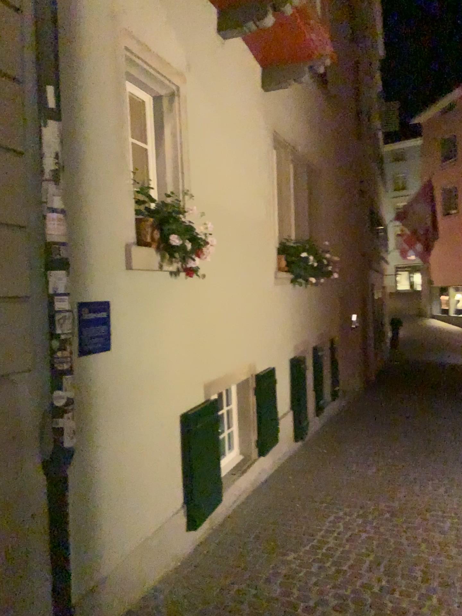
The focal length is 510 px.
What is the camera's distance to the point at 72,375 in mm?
2445

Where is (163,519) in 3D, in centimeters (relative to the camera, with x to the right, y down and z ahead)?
(-43, 141, 331)

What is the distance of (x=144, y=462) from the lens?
3113mm

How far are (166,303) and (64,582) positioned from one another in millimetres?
1681

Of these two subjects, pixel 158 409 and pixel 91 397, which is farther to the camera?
pixel 158 409

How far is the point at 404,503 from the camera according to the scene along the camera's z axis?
14.6 feet

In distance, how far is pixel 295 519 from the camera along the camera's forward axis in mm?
4129

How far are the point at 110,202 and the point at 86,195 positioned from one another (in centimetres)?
21

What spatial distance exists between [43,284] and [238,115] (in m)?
3.17

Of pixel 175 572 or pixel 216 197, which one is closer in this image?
pixel 175 572

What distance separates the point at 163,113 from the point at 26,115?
1.51 meters

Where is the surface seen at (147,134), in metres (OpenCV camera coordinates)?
(-0.54, -1.07, 3.32)

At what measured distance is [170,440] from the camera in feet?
11.3

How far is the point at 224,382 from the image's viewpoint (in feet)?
14.6

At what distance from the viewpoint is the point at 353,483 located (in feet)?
16.1

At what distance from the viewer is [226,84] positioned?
14.9 feet

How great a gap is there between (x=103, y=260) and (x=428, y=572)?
9.25 ft

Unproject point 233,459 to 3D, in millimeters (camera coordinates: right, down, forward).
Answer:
(32, 1473, 4789)

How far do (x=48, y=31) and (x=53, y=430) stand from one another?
1832 millimetres

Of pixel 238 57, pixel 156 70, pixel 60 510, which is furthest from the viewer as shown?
pixel 238 57

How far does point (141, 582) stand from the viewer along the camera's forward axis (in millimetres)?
3027

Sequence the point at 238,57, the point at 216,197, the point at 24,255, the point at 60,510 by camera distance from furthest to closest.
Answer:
the point at 238,57
the point at 216,197
the point at 60,510
the point at 24,255

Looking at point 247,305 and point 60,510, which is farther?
point 247,305
